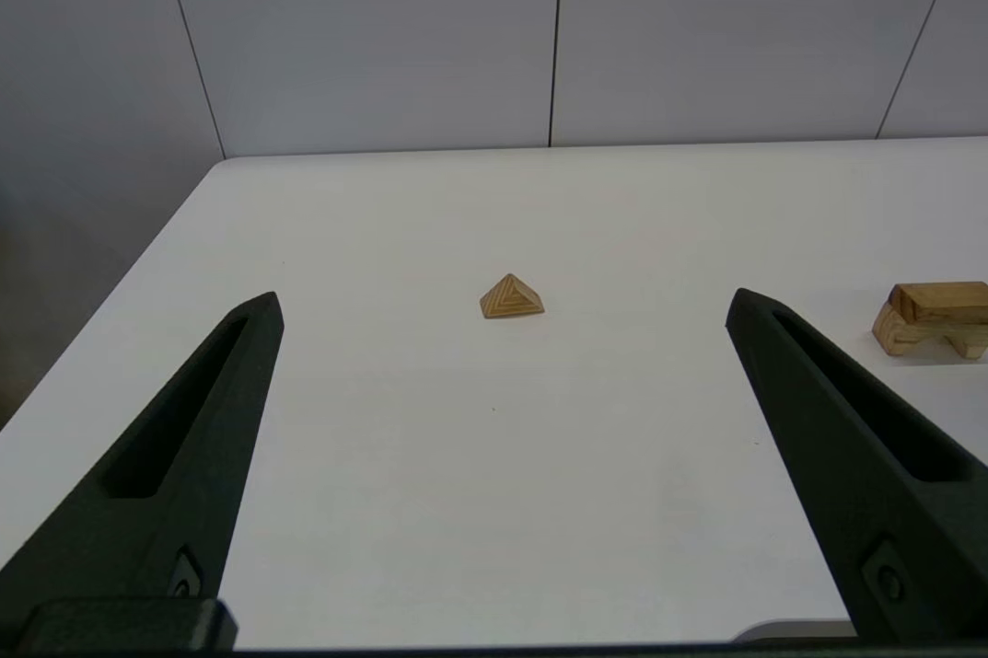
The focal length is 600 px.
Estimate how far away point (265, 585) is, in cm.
29.9
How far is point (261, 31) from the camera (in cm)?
63.4
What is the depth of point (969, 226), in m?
0.552
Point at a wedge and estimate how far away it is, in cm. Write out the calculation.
Pixel: (512, 297)
Endpoints: (479, 299), (535, 292)
Apparent span = √((535 − 479)² + (299 − 292)²) = 56 px
Real span ≈ 4.4 cm
Distance = focal length × real span ÷ apparent span = 600 × 4.4 ÷ 56 = 47.1 cm
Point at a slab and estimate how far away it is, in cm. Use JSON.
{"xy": [950, 303], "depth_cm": 38.9}
